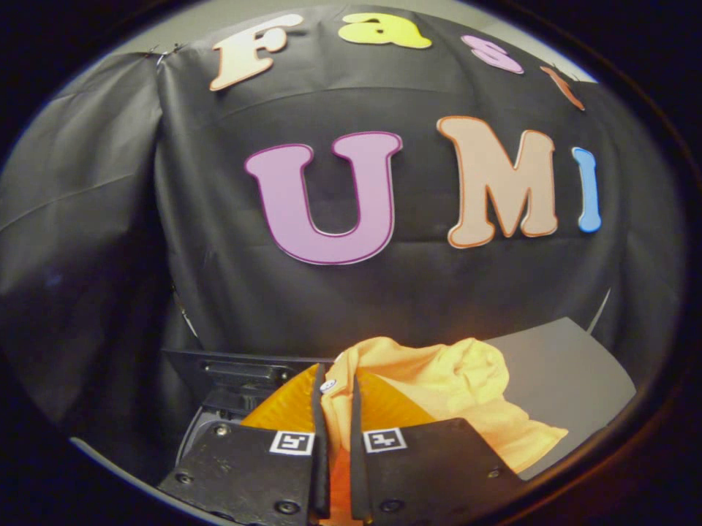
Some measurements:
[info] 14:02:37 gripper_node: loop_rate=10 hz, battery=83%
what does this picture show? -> a black gripper holding a piece of orange-yellow cloth in front of a black backdrop with colorful letters on it.
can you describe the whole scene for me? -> it's a wide fisheye view with dark corners, looking past a black gripper that's pinching some orange-yellow fabric. behind it hangs a black sheet with big colorful letters reading "fast umi". there's a plain grey surface off to the right.
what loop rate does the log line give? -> 10 hz
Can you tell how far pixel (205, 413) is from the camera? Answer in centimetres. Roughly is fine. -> 37
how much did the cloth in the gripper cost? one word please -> unknown
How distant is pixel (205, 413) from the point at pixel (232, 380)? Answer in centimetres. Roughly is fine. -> 23
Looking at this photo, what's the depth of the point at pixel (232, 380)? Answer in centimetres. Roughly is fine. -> 32
